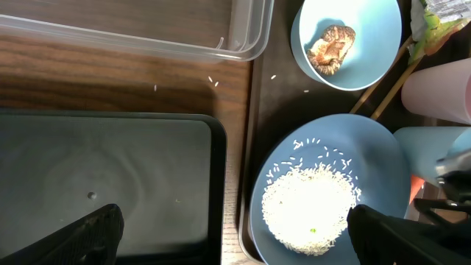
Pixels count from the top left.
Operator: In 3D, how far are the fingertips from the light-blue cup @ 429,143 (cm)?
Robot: About 27.5 cm straight-line.
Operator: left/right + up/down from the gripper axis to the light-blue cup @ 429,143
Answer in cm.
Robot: It's 21.5 cm to the right and 5.5 cm down.
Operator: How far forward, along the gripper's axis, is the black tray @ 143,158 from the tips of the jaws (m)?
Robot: Looks like 0.148 m.
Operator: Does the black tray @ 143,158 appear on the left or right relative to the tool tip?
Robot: Pretty sure it's left.
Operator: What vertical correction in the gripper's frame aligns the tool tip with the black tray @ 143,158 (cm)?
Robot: For the arm to point straight at the black tray @ 143,158, its up/down shift in the gripper's frame is 6.6 cm down.
